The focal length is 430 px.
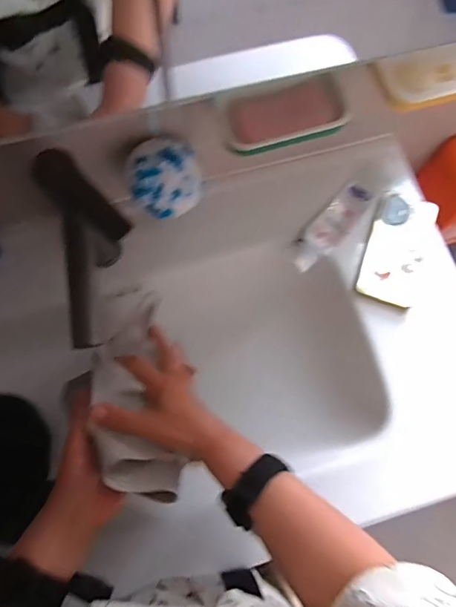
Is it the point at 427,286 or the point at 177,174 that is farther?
the point at 427,286

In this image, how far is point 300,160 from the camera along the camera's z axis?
0.62m

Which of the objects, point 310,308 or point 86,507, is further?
point 310,308

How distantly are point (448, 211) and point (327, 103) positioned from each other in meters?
0.40

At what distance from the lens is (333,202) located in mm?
603

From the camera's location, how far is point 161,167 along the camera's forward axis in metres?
0.47

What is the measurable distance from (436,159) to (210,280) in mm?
450

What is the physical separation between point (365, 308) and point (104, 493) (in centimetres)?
38.0

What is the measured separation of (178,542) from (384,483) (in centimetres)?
24.7

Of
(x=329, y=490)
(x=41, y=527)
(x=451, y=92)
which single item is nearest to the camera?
(x=41, y=527)

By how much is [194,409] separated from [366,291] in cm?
28.9

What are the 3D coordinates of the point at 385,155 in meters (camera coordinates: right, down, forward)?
(0.224, -0.212, 0.610)

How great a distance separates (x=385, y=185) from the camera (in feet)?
1.97

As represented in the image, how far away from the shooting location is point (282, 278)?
2.012 ft

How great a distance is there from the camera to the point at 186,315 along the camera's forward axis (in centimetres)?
62.3

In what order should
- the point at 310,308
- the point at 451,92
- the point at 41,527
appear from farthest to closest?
the point at 310,308
the point at 451,92
the point at 41,527

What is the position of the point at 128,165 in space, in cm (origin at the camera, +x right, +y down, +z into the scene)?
(-11.1, -15.4, 47.7)

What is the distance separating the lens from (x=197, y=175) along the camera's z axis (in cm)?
49.0

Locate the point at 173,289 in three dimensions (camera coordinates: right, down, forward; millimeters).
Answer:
(-78, -20, 610)

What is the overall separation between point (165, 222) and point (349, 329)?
0.954 ft

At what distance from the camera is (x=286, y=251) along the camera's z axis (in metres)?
0.60

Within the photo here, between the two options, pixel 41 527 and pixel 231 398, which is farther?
pixel 231 398

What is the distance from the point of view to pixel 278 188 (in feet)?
2.00
